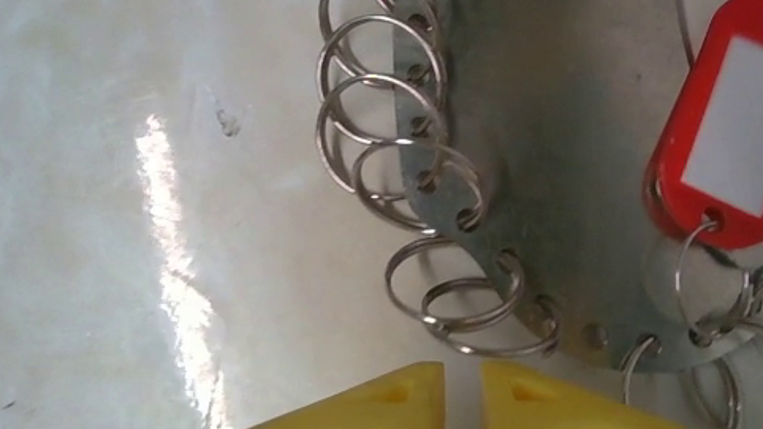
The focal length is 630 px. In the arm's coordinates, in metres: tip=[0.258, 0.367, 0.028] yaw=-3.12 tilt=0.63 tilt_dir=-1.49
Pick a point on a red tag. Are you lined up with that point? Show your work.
Red tag: at (728, 159)
Spot straight below the gripper: (467, 374)
Error right in the image: about 0.044 m
Error up in the image: about 0.036 m
Image right, in the arm's axes = (cos(yaw), sin(yaw)) = (cos(-3.12), sin(-3.12)) = (-1.000, -0.022)
Image up, in the arm's axes = (-sin(yaw), cos(yaw)) = (0.022, -1.000)
Move = error right * image right + error up * image up = 0.044 * (-1.000, -0.022) + 0.036 * (0.022, -1.000) = (-0.043, -0.037) m
Target = tip + move = (0.258, 0.367) + (-0.043, -0.037) = (0.215, 0.330) m
Length of the move = sqrt((-0.043)^2 + (-0.037)^2) = 0.057 m
Lined up (within 0.02 m)? 0.057 >= 0.02, so no
